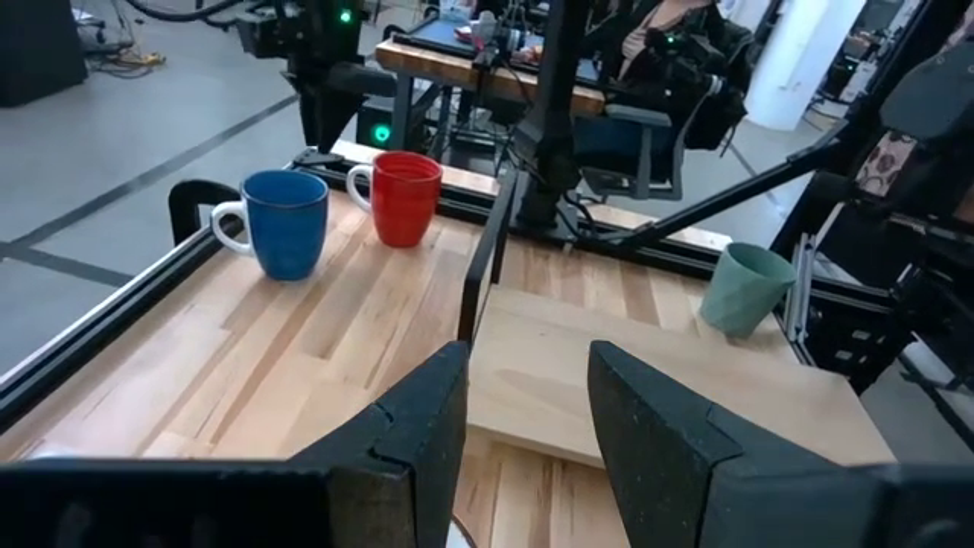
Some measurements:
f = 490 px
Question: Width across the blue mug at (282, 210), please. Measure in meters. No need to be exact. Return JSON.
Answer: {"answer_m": 0.10}

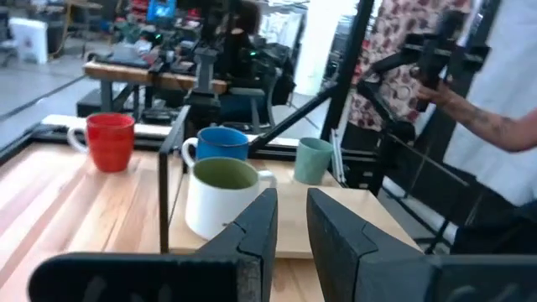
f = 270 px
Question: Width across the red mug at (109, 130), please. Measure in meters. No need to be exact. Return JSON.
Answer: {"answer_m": 0.12}

